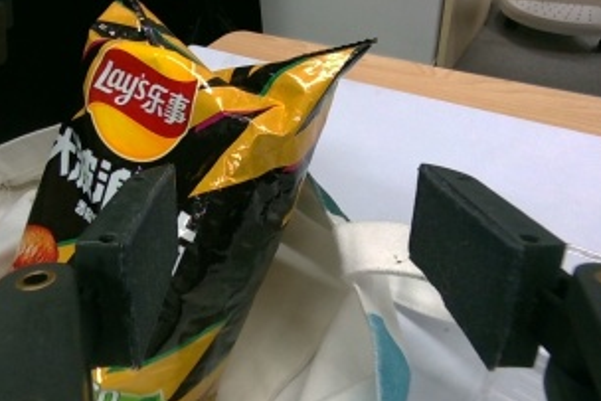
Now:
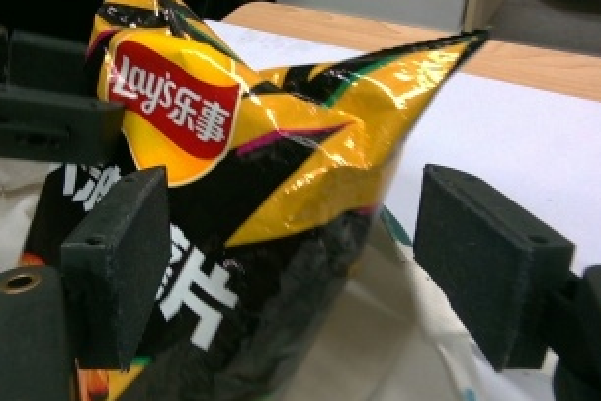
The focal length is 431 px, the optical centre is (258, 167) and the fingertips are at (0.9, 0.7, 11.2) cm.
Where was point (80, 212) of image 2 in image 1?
[74, 188]
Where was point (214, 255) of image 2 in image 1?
[180, 205]
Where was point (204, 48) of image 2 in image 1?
[174, 54]
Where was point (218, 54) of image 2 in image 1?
[184, 58]
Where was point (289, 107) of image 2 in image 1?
[232, 95]
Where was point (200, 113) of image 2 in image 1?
[168, 102]
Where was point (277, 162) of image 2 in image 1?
[223, 134]
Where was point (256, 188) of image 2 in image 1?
[208, 155]
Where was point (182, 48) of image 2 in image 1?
[157, 54]
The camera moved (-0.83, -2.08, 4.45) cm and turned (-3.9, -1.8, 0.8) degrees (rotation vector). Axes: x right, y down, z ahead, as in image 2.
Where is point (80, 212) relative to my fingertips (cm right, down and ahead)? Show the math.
Same point in image 1: (74, 188)
Lens distortion: small
Without the rotation = (74, 188) rotated by (3.9, 1.8, -0.8) degrees = (90, 161)
Shift in y = 161 - 212 = -51 px
Pixels from centre = 161 - 167 = -6 px
Depth = (focal length * move down - pixels from centre * move ahead) / shift = (431 * (-2.08) - (-6) * 4.45) / (-51) = (-896.48 - (-26.7)) / (-51) = -869.78 / (-51) = 17.1 cm
Right of the camera = (x - centre x) * depth / focal length = (80 - 258) * 17.1 / 431 = -7.1 cm
Down from the camera = (y - centre y) * depth / focal length = (212 - 167) * 17.1 / 431 = 1.8 cm
Offset = (right, down, depth) - fingertips = (-7.1, 1.8, 17.1) - (0.9, 0.7, 11.2) = (-8.0, 1.1, 5.9) cm
If I closed now, would that point be between the fingertips? no
